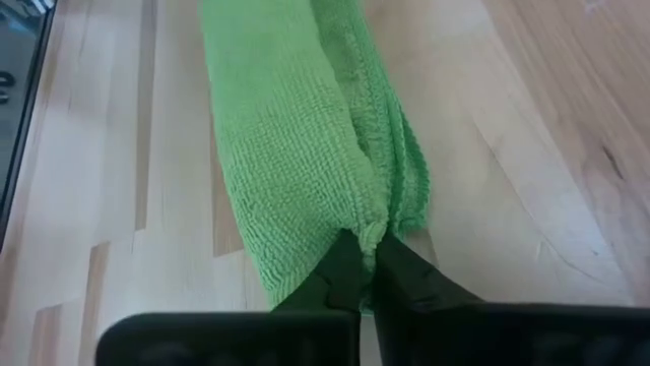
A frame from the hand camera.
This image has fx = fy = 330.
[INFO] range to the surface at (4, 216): 19.7 cm
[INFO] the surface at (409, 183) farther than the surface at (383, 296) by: 3.5 cm
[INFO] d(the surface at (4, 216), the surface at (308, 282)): 23.0 cm
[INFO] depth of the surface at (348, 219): 10.0 cm
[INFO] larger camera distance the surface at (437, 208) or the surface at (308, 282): The surface at (437, 208)
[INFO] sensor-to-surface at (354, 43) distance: 12.8 cm
